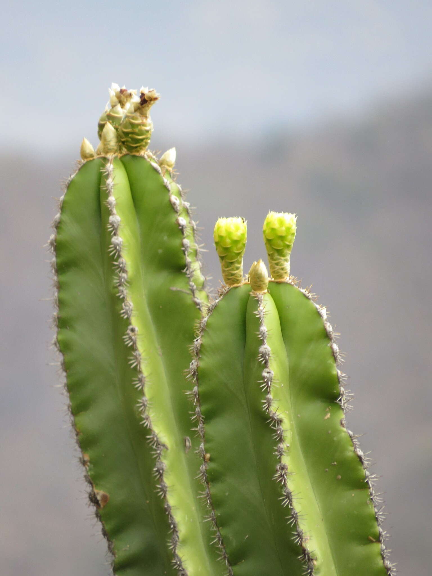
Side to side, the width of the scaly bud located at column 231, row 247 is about two centimetres.
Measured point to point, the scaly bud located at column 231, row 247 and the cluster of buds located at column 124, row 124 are twelve centimetres apart.
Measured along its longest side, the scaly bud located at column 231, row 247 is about four centimetres.
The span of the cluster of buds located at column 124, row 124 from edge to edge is six centimetres.
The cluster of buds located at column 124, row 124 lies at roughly sixty-one centimetres from the camera.
